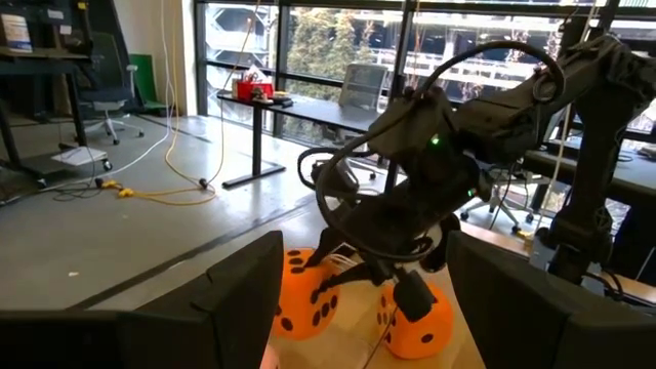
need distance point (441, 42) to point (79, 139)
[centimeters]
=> Roughly 341.0 cm in a straight line.
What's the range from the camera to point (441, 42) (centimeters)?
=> I'd say 299.1 cm.
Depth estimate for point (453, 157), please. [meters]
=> It's roughly 0.294 m from the lens.
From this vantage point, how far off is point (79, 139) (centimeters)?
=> Looks like 299.1 cm.
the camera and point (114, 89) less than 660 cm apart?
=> Yes.
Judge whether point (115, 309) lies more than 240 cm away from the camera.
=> No.
